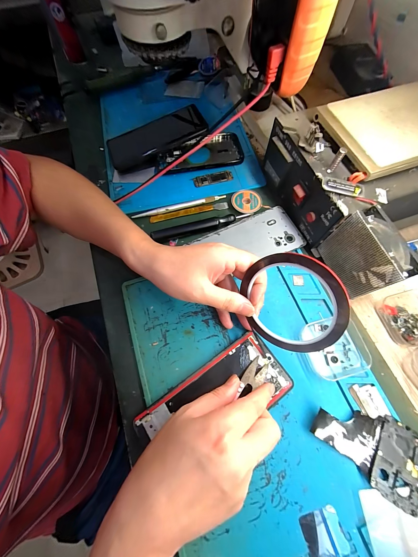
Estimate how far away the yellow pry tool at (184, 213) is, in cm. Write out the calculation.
Edge pixels: (149, 219), (228, 204)
Physical span across the view ≈ 12.4 cm
Span in the image = √((228 - 149)² + (219 - 204)²) = 80 px
Focal length ≈ 210 px
Depth = focal length · physical span / span in the image = 210 · 12.4 / 80 = 32.5 cm
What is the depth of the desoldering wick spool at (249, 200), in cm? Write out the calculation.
Edge pixels: (230, 201), (262, 201)
Physical span across the view ≈ 4.8 cm
Span in the image = 262 - 230 = 32 px
Depth = focal length · physical span / span in the image = 210 · 4.8 / 32 = 31.5 cm
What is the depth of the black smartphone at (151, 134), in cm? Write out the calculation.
Edge pixels: (110, 161), (205, 120)
Physical span across the view ≈ 17.5 cm
Span in the image = √((205 - 110)² + (161 - 120)²) = 103 px
Depth = focal length · physical span / span in the image = 210 · 17.5 / 103 = 35.7 cm
